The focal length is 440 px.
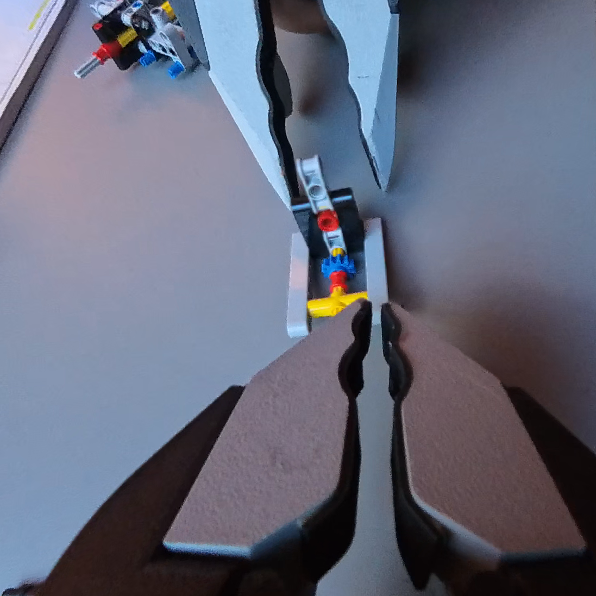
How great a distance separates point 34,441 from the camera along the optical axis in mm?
202

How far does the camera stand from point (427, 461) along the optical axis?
2.84 inches

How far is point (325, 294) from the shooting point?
0.188 meters

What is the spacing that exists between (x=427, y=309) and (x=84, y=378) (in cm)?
15.2

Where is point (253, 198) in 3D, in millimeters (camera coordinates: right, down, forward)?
(-18, -46, 232)

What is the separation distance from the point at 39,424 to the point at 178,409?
64 millimetres

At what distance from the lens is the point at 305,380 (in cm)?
9.7

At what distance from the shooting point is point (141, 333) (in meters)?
0.212

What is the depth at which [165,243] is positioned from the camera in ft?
0.772

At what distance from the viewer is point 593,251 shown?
15.9 centimetres

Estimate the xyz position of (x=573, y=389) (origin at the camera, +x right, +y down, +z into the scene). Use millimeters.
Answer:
(98, 33, 137)

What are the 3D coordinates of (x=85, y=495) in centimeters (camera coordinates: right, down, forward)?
(-8.0, 8.0, 18.2)

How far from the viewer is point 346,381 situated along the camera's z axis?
98mm

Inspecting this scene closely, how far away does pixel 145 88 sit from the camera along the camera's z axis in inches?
11.96
